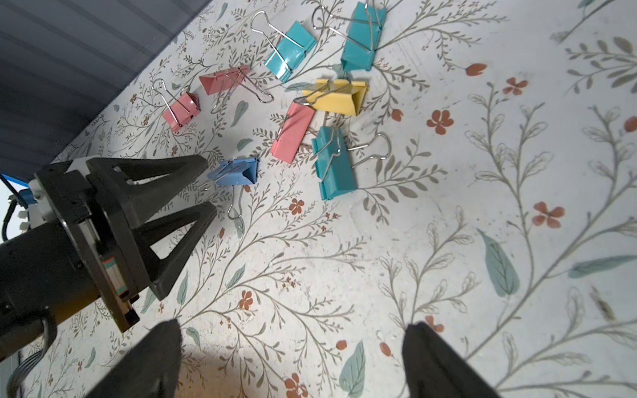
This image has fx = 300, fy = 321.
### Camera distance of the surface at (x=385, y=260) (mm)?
Approx. 218 mm.

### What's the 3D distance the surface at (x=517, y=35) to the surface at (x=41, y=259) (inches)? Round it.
Approx. 13 in.

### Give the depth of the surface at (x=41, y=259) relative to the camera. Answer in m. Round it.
Approx. 0.16 m.

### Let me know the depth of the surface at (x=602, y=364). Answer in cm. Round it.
Approx. 16 cm.

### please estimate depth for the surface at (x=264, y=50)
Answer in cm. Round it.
Approx. 32 cm.

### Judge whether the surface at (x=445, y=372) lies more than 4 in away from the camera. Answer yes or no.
No.

